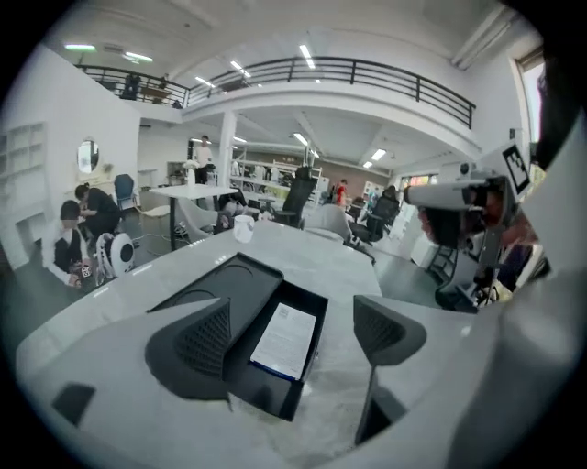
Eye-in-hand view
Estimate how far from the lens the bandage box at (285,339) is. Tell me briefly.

Close to 22.5 cm.

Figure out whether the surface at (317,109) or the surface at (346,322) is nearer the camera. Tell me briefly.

The surface at (346,322) is closest.

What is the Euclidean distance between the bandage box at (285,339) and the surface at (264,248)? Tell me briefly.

Best guess: 36.0 cm.

